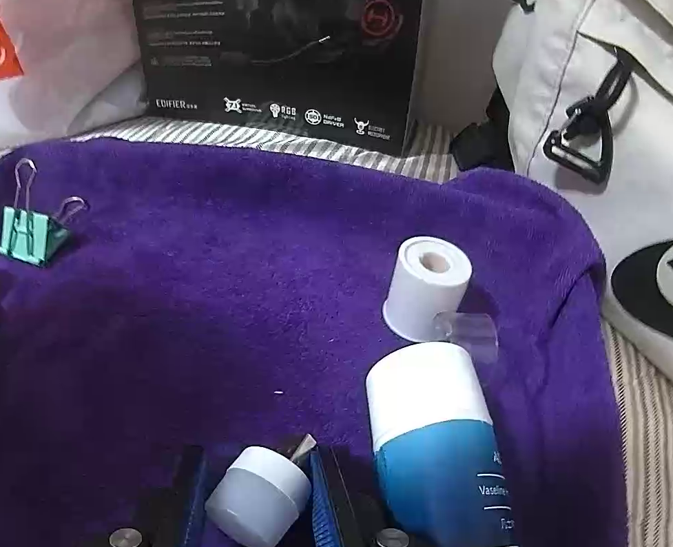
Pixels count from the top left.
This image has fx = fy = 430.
Which is farther out, the small white jar located at <262, 496> or pixel <314, 118>?
=> pixel <314, 118>
what's the gap in depth from pixel <311, 426> to pixel <544, 296>
=> around 1.4 inches
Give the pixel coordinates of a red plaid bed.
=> can't see any red plaid bed
